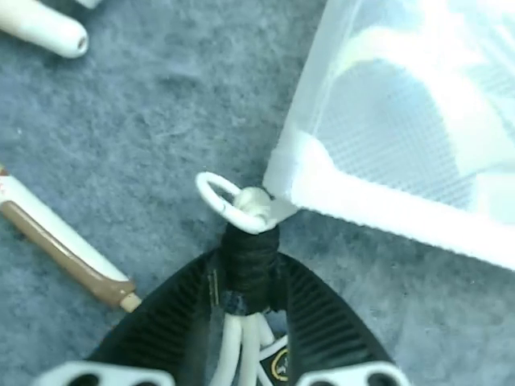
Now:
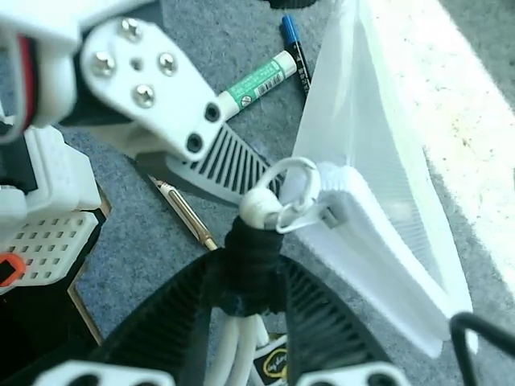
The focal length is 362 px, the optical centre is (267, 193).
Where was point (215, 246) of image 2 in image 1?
[136, 304]
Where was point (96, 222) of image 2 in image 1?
out of view
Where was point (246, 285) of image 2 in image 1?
moved
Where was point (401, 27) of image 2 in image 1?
out of view
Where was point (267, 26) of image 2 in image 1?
out of view
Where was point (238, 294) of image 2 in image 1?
moved
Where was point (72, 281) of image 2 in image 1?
out of view
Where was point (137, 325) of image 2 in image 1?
on the gripper
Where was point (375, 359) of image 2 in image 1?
on the gripper
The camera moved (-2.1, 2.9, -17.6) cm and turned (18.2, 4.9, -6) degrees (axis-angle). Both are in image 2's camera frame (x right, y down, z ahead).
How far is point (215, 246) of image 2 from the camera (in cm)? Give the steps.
Match in image 1: (136, 304)
Lens distortion: small
With the camera's turn undone = (136, 304) rotated by (-18.2, -4.9, 6) degrees = (54, 436)
Parallax in y = 436 - 246 = 190 px
Pixels from centre = 436 - 193 = 243 px
Depth = (focal length * move down - pixels from centre * move ahead) / parallax = (362 * 2.9 - 243 * (-17.6)) / 190 = (1049.8 - (-4276.8)) / 190 = 5326.6 / 190 = 28.0 cm
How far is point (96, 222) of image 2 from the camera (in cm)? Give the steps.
Match in image 1: out of view, so can't triangulate
Estimated depth: about 27.9 cm
